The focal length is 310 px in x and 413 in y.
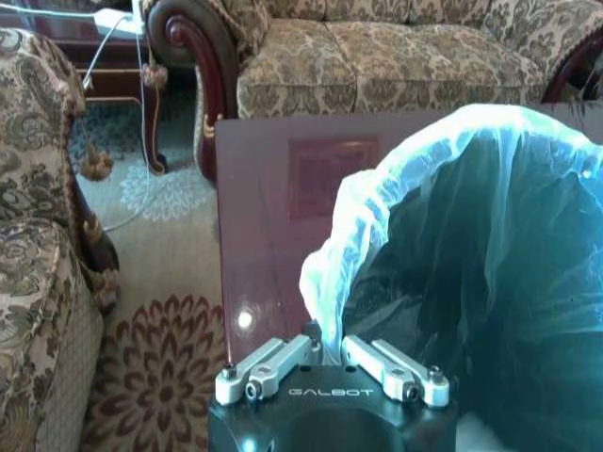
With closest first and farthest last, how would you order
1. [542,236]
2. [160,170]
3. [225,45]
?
[542,236], [225,45], [160,170]

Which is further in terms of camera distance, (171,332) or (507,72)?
(507,72)

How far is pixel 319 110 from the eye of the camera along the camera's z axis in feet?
4.37

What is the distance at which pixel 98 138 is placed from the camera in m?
1.60

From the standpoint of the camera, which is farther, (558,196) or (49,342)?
(49,342)

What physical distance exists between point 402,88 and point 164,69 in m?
1.00

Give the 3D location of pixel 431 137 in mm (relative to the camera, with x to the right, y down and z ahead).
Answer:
(80, -42, 193)

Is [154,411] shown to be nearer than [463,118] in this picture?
No

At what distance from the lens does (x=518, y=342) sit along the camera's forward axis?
0.25 metres

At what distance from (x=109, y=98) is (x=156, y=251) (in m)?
0.51

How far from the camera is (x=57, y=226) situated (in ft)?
2.29

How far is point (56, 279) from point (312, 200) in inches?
22.30

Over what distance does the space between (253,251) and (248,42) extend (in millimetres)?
909

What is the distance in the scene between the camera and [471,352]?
278mm

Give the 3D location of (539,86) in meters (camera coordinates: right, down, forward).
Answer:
(1.193, -0.536, 1.547)

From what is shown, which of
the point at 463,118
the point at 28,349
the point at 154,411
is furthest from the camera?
the point at 154,411

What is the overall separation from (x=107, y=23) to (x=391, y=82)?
1167 mm

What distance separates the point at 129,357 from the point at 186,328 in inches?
7.19

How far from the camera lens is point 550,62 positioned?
154.8 cm

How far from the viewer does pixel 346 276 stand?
0.16 m

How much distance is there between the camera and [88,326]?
875mm

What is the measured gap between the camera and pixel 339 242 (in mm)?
166

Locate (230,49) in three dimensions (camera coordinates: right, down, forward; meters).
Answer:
(-0.297, -0.528, 1.212)
